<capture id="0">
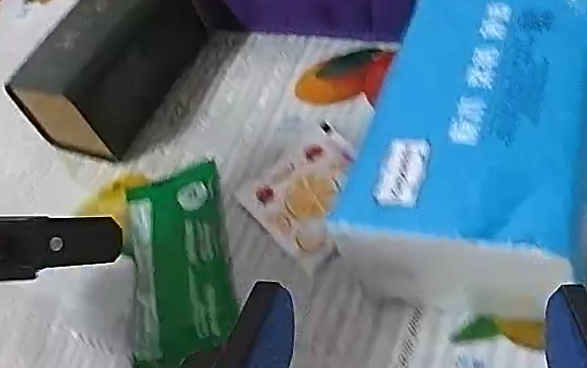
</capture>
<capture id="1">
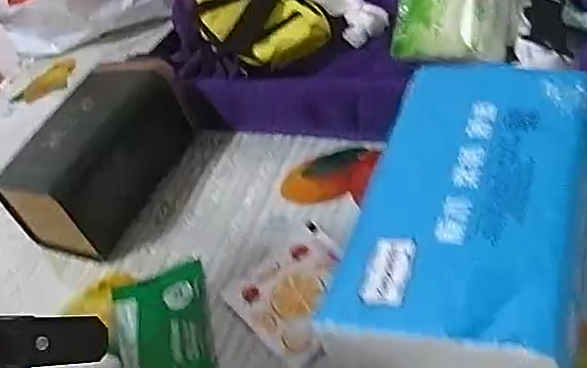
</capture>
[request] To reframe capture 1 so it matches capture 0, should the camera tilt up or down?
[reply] Down
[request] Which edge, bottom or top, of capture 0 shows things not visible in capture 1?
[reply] Bottom
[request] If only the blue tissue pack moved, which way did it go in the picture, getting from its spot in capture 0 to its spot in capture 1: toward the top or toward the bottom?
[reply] Toward the bottom
